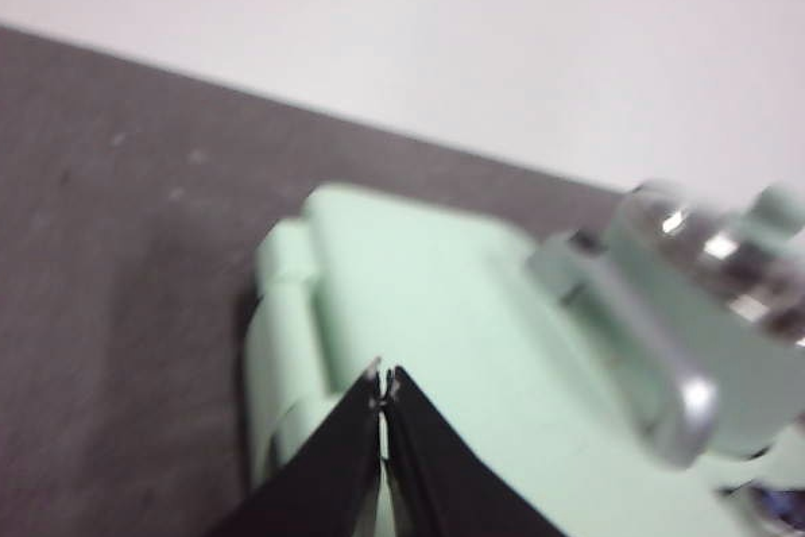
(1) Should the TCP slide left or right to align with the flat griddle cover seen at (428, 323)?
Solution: right
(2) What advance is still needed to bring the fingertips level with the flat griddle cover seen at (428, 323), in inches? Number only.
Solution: 6.1
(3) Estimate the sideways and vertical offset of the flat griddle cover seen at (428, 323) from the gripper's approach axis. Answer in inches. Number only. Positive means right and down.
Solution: (0.8, 2.7)
